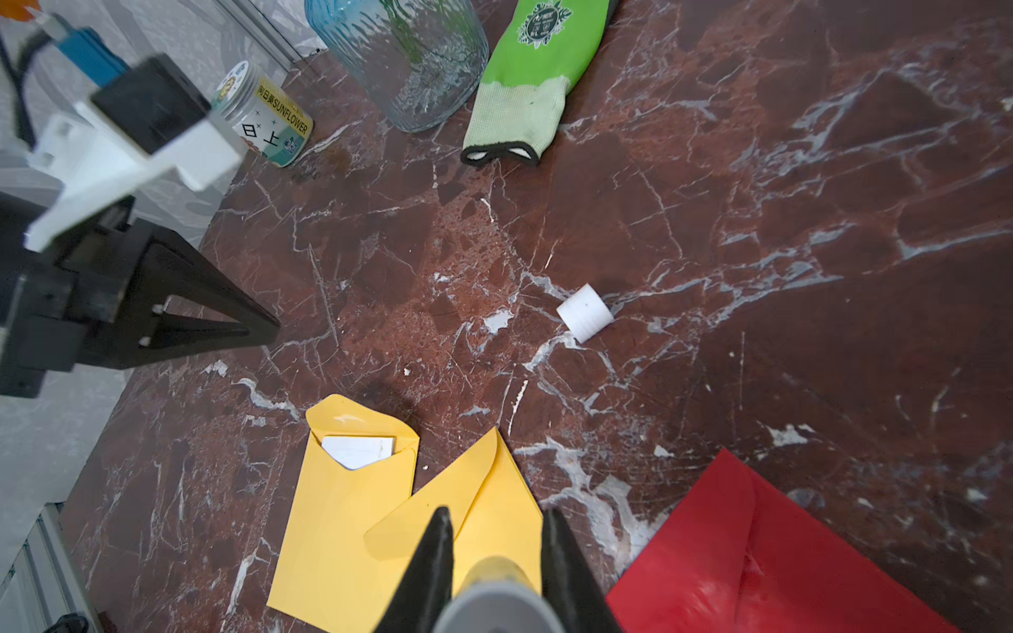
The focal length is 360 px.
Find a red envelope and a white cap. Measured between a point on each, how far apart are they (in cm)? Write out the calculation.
Red envelope: at (740, 565), depth ≈ 14.2 cm
White cap: at (585, 315), depth ≈ 19.0 cm
Difference across the image ≈ 10.6 cm
Depth difference = 19.0 − 14.2 = 4.8 cm
Distance = √(difference across the image² + depth difference²) = √(10.6² + 4.8²) = 11.6 cm
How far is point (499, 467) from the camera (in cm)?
20.4
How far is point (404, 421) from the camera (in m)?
0.25
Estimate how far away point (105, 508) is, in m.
0.40
